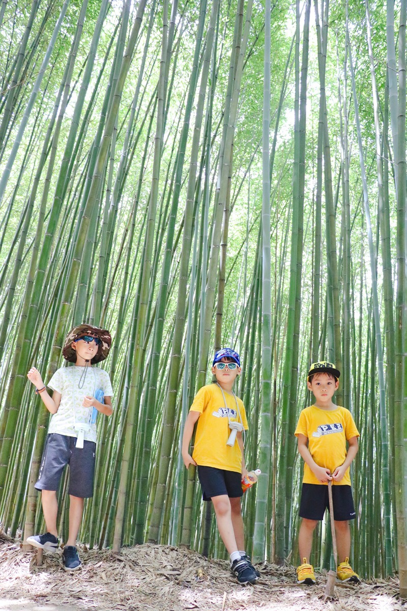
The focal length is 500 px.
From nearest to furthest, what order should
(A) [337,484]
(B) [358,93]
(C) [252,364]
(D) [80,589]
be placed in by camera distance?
(D) [80,589] → (A) [337,484] → (C) [252,364] → (B) [358,93]

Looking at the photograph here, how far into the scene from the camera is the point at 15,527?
2.06 m

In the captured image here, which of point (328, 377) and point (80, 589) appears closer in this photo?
point (80, 589)

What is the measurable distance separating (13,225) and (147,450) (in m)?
6.03

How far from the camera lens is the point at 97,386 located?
197 centimetres

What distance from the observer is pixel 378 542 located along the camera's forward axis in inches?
129

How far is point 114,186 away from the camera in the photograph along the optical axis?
2.49m

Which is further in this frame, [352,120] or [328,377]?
[352,120]

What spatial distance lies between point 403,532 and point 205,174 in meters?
1.72

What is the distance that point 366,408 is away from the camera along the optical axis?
11.6 feet

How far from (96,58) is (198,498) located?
3.85 metres

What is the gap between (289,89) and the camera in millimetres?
5473

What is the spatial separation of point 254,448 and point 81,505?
71.1 inches

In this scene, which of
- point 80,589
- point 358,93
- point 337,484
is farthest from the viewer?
point 358,93

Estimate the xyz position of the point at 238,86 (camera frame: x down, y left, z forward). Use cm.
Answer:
(-96, -16, 221)

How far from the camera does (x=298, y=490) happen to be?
238 inches

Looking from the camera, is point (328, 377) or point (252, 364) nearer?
point (328, 377)

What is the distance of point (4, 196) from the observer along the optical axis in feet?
22.0

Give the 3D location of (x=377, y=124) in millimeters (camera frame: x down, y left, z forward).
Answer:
(-998, -962, 2760)

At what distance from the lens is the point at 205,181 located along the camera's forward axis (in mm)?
2465

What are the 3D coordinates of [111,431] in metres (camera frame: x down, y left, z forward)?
(0.78, 0.57, 3.09)

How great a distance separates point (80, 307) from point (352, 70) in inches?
88.9

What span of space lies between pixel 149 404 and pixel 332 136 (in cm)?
410
